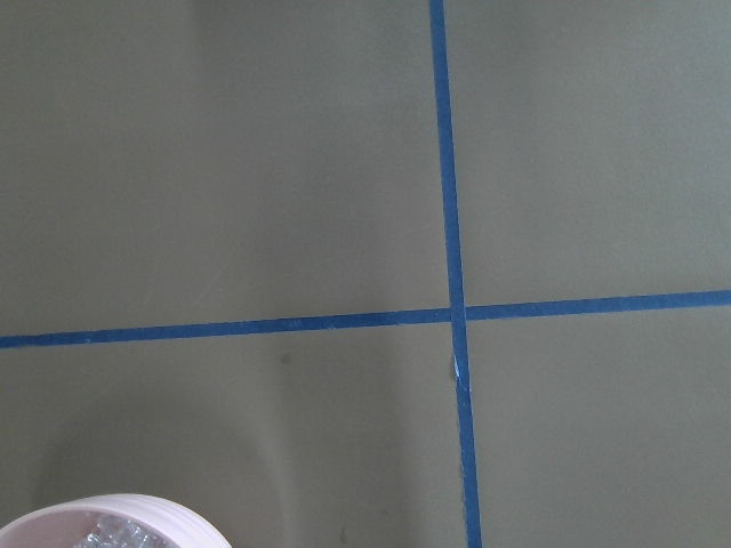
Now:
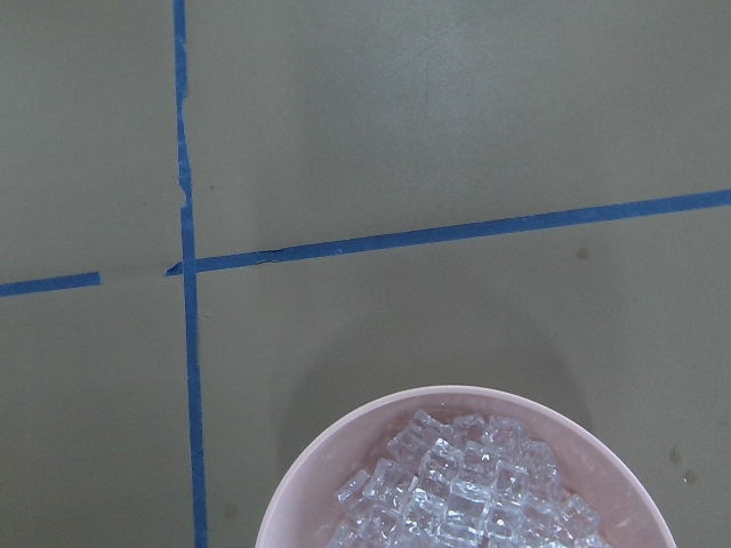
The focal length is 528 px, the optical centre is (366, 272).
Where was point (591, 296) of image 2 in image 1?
[289, 396]
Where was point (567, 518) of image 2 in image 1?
out of view
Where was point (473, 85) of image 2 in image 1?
[207, 196]
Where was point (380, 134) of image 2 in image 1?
[126, 235]
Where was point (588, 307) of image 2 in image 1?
[287, 406]
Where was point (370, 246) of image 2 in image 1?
[113, 338]
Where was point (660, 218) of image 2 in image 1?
[352, 332]
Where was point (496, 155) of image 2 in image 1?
[222, 264]
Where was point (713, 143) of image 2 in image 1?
[401, 267]
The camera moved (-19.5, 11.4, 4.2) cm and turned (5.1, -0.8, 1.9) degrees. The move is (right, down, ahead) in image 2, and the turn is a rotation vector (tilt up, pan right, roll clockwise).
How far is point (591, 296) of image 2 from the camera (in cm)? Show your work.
Match in image 1: (289, 396)
Lens distortion: small
Corrected for the turn = (289, 396) rotated by (-5.1, 0.8, -1.9) degrees = (300, 449)
Disparity in x = 300 − 591 = -291 px
Pixels from centre = 300 − 366 = -66 px
Depth = (focal length × move right − pixels from centre × move ahead) / disparity = (528 × (-19.5) − (-66) × 4.2) / (-291) = (-10296 − (-277.2)) / (-291) = -10018.8 / (-291) = 34.4 cm
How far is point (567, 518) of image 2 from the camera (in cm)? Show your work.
Match in image 1: out of view, so can't triangulate
Estimated depth ≈ 29.3 cm
